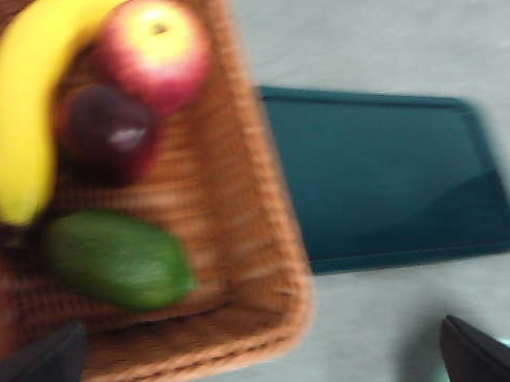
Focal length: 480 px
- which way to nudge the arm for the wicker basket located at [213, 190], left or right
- Left
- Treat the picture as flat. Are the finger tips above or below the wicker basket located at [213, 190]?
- Below
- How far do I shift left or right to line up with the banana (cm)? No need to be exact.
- 14 cm left
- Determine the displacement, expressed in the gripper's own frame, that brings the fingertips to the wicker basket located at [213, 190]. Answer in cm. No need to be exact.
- 4 cm left / 3 cm down / 21 cm forward
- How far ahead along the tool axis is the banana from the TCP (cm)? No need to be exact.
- 20 cm
